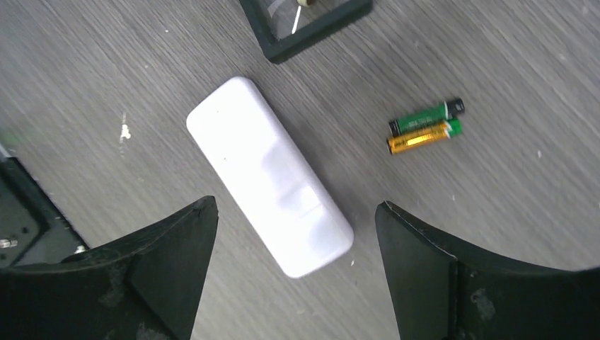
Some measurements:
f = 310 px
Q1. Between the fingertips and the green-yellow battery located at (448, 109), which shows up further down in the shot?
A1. The fingertips.

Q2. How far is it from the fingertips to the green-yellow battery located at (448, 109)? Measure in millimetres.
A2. 106 mm.

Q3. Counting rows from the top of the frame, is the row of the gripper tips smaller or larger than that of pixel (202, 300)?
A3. Smaller.

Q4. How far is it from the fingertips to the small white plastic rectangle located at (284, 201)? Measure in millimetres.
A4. 50 mm.

